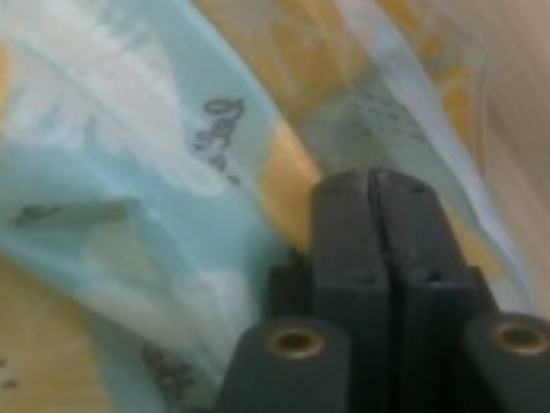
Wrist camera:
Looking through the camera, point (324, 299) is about 8 cm away.
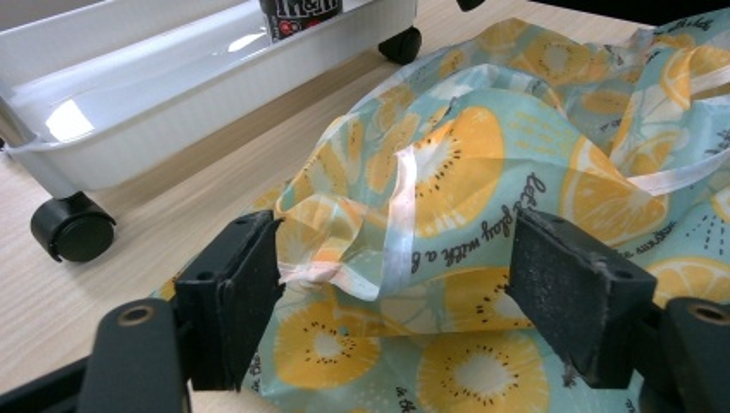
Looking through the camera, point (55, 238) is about 20 cm away.
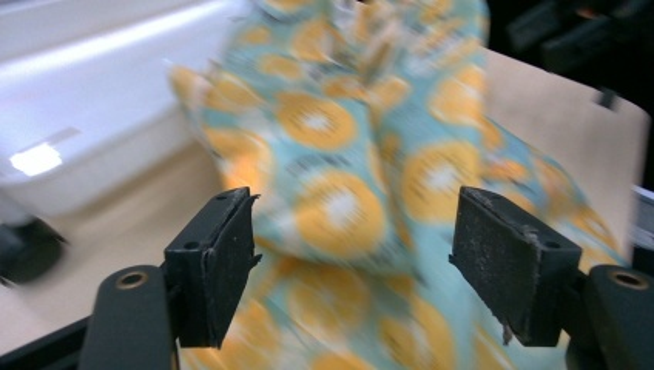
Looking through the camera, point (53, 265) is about 20 cm away.
